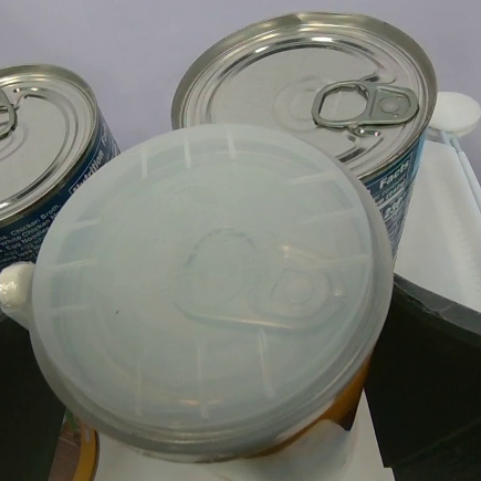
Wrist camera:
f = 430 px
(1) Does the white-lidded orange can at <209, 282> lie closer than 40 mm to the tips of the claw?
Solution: No.
